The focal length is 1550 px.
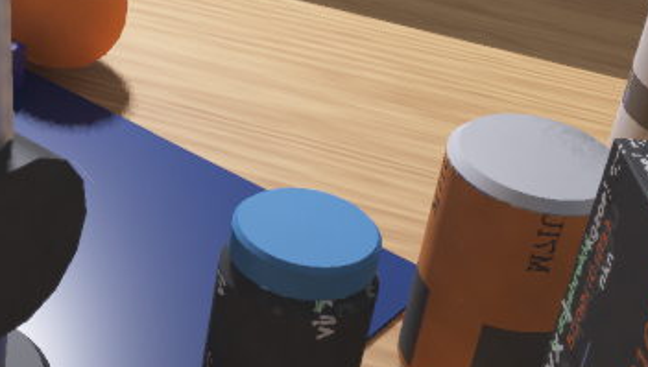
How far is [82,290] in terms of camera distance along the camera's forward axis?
0.673 metres

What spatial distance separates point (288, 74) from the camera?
2.905 feet

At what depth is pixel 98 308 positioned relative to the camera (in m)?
0.664

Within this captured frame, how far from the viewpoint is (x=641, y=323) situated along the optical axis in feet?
1.436

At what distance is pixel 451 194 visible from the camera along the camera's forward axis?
24.16 inches

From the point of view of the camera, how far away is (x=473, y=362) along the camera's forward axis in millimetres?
632

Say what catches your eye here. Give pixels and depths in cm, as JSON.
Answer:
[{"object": "can", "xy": [497, 260], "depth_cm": 60.7}]

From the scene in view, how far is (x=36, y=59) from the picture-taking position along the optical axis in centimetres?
81.9
